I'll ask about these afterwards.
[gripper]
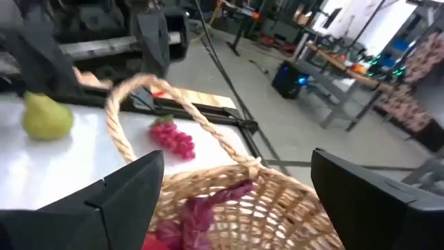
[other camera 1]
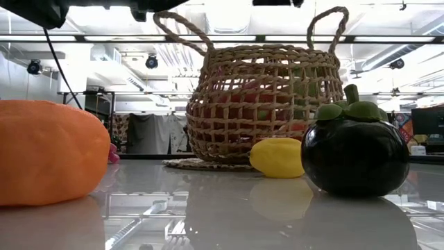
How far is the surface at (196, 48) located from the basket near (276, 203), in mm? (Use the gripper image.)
3851 mm.
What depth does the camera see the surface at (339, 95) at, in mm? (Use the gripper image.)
3112 mm.
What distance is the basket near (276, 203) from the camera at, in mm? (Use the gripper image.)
329 mm.
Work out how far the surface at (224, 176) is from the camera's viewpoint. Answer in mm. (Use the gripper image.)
251 mm.
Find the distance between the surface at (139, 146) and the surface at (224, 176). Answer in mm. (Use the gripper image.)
323 mm.
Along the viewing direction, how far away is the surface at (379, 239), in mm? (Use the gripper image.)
70 mm.
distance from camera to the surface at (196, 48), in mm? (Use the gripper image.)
3879 mm.
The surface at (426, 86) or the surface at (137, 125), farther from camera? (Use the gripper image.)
The surface at (426, 86).
